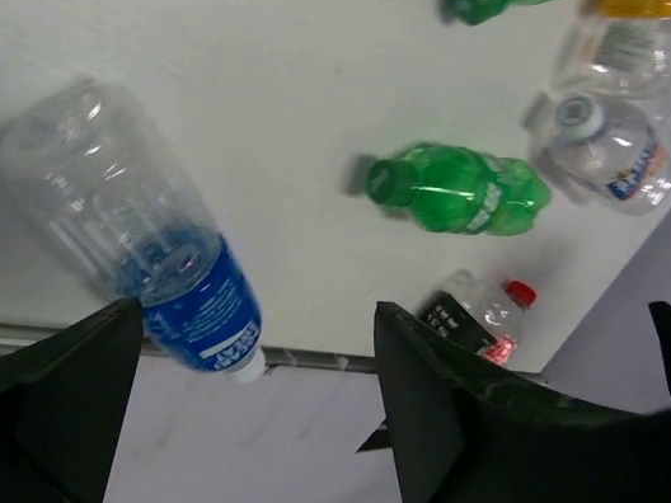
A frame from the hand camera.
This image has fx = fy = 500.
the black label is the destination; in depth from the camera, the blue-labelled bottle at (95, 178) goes farther
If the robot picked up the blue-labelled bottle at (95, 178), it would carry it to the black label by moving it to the right in the frame.
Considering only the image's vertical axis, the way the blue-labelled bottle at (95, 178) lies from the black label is up.
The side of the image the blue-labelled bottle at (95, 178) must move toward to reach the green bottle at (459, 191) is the right.
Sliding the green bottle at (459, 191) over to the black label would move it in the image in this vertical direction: down.
